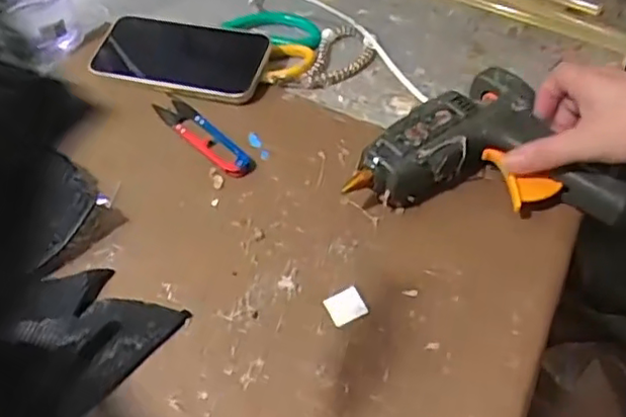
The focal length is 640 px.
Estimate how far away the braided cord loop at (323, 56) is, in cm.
58.5
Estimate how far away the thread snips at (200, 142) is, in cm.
51.8
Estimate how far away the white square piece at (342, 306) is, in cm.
40.3
